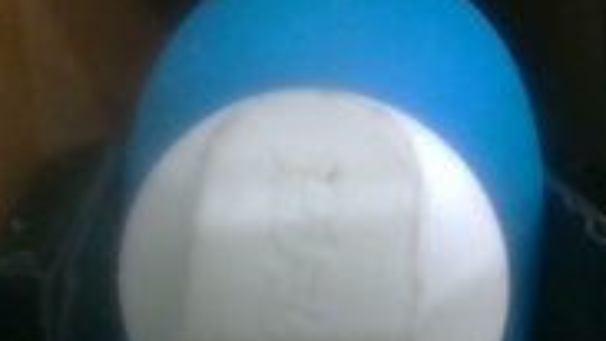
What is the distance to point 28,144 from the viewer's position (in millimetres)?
93

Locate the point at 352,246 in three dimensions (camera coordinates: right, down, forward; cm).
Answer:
(0.5, 0.8, 7.3)

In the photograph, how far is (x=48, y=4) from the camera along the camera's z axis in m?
0.126

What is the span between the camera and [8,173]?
0.087 meters

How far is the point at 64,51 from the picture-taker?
132 mm

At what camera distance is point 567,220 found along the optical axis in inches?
3.42

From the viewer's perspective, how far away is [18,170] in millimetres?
90

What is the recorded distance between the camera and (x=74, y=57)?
0.135 m

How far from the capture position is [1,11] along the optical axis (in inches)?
4.25

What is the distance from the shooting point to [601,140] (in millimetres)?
109
